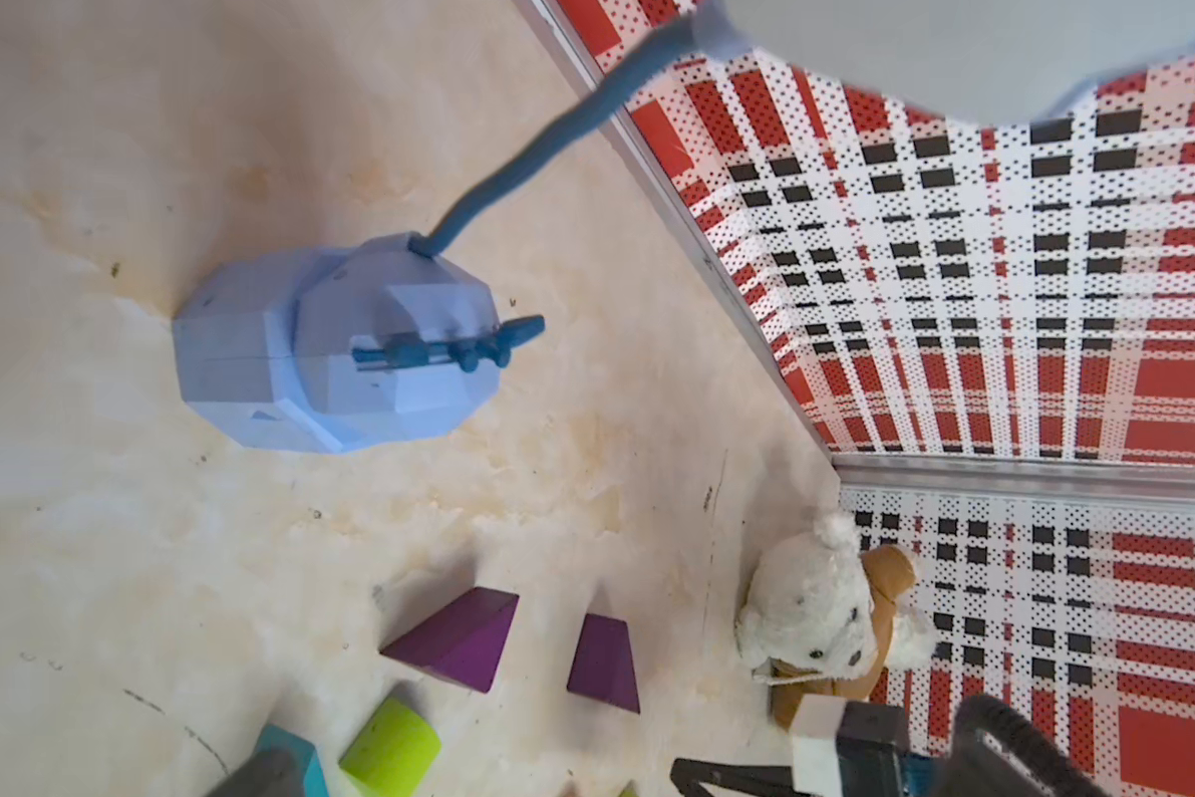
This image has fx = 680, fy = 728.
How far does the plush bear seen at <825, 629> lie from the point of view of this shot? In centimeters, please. The depth is 57.2 centimeters.
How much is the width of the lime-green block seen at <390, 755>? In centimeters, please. About 3.1 centimeters.
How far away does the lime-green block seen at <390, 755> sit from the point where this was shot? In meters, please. The depth is 0.269 meters.
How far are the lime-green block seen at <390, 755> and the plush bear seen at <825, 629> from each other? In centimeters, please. About 40.7 centimeters.
